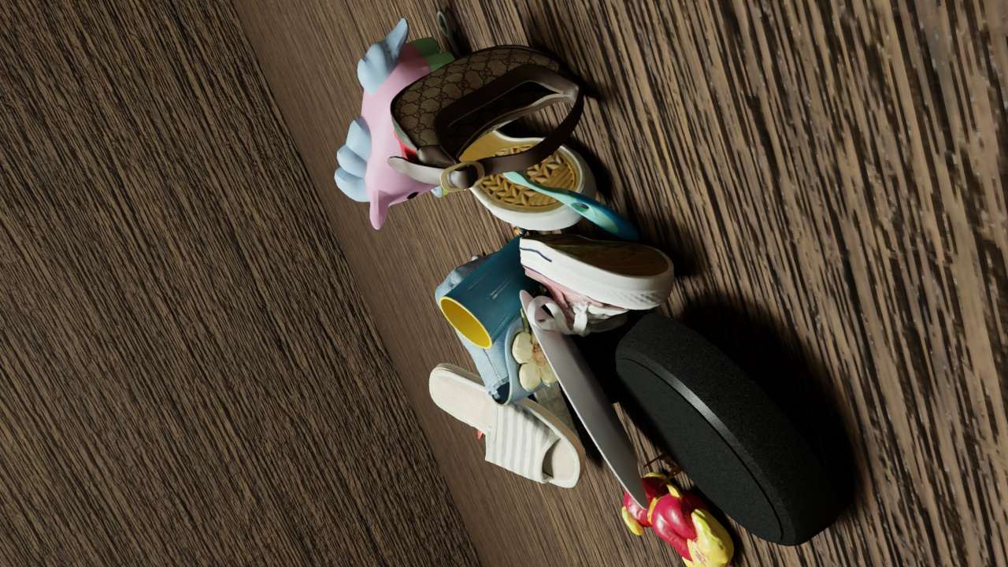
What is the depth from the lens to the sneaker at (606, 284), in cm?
65.1
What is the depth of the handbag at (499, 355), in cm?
90.6
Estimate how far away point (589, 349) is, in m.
0.825
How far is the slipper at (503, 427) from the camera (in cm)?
102.4
